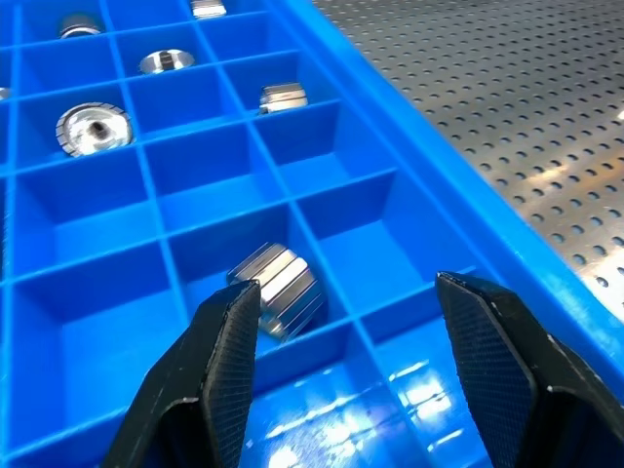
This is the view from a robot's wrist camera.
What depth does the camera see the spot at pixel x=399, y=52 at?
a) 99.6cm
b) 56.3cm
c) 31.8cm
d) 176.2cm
c) 31.8cm
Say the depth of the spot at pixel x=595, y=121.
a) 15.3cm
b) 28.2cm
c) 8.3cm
b) 28.2cm
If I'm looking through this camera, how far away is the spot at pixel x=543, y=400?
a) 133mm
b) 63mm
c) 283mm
b) 63mm
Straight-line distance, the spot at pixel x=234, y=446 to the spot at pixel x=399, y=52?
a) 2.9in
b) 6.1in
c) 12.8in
c) 12.8in
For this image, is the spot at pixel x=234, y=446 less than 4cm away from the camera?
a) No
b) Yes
a) No
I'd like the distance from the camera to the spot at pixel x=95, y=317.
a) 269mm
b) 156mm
b) 156mm
